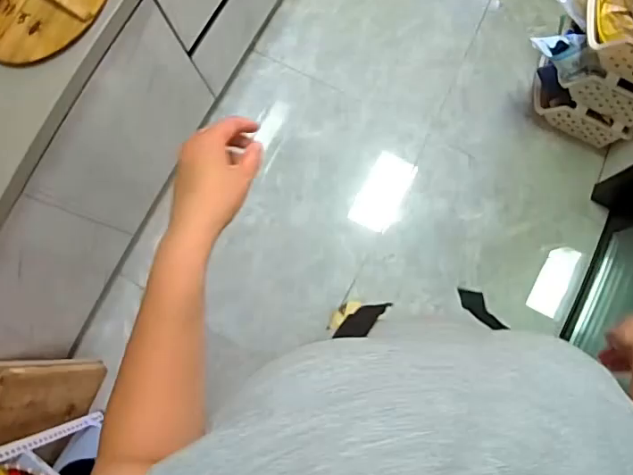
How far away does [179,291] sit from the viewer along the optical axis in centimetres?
44.3

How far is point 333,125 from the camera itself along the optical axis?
1541 millimetres

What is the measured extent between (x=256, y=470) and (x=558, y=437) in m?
0.15

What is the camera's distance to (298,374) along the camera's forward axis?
0.33 metres

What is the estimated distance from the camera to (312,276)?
1.48 m

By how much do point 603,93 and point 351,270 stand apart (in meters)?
0.81

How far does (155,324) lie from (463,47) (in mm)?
1423

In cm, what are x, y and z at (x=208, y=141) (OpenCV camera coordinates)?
(-10.3, -9.1, 51.1)

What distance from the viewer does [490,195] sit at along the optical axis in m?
1.49

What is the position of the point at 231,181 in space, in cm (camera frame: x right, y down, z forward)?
(-7.9, -5.1, 50.0)

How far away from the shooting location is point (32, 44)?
780 mm

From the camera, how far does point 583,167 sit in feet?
4.97

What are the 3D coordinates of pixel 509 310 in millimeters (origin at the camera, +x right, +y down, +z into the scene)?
(565, 227, 1539)

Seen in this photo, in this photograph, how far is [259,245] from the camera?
1.49 meters

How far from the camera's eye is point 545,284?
11.343 ft
